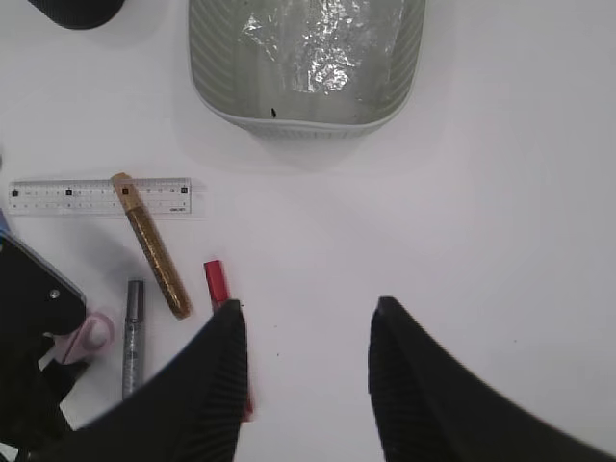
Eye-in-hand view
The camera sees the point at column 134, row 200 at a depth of 386 millimetres.
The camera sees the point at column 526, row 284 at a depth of 384 millimetres.
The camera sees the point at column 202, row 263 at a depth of 394 millimetres.
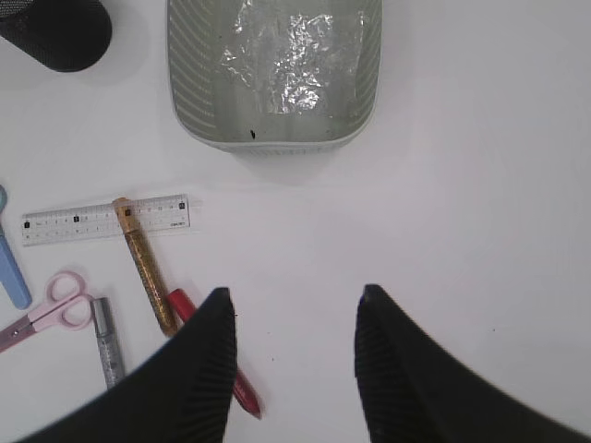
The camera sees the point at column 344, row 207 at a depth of 406 millimetres.
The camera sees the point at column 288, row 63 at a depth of 407 millimetres.
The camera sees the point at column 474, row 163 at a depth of 404 millimetres.
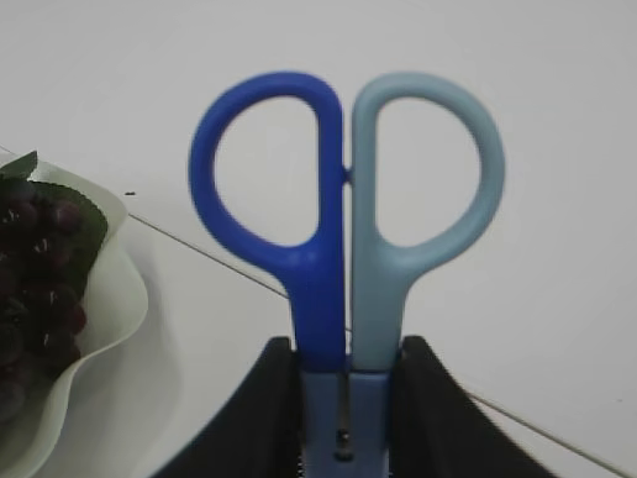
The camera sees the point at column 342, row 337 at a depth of 107 millimetres.
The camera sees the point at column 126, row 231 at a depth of 387 millimetres.
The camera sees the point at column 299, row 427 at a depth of 107 millimetres.
